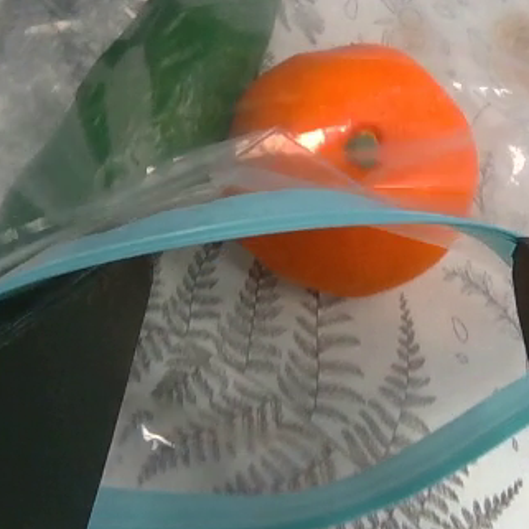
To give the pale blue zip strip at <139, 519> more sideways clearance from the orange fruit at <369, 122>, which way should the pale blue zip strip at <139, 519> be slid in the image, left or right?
Left
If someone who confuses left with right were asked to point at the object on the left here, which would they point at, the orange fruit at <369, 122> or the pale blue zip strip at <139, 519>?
The orange fruit
